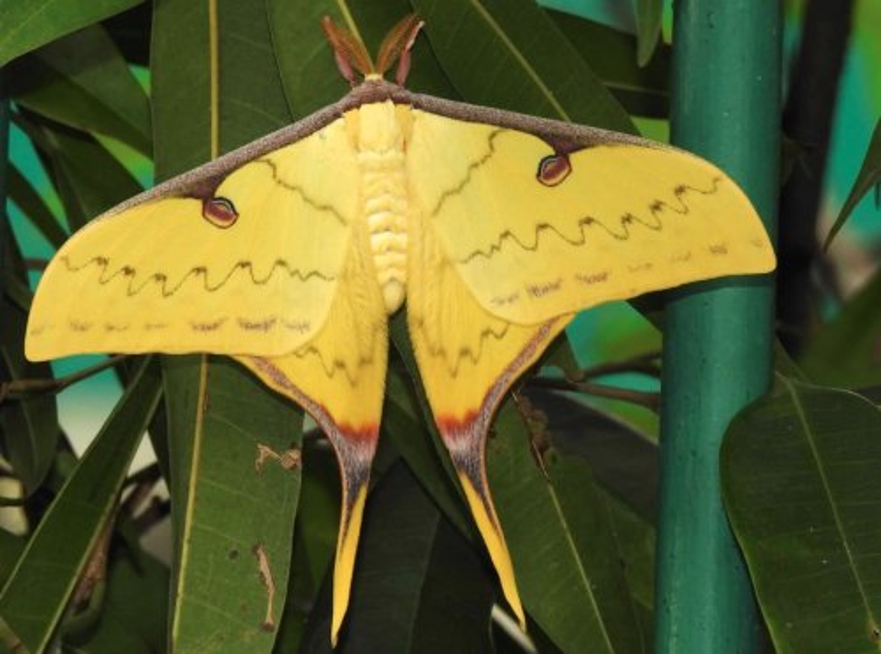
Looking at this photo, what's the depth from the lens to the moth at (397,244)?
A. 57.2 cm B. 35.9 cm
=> B.
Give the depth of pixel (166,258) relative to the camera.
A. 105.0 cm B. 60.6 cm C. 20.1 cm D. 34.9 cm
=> D.
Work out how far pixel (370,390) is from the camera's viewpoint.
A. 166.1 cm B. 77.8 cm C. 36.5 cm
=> C.
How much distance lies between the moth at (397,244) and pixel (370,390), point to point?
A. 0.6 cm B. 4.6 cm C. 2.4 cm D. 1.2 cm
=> C.
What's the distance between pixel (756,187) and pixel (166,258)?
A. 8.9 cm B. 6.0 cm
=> A.
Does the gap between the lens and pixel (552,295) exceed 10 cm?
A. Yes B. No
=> A.
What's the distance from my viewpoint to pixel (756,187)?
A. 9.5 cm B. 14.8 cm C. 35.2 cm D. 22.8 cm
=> C.
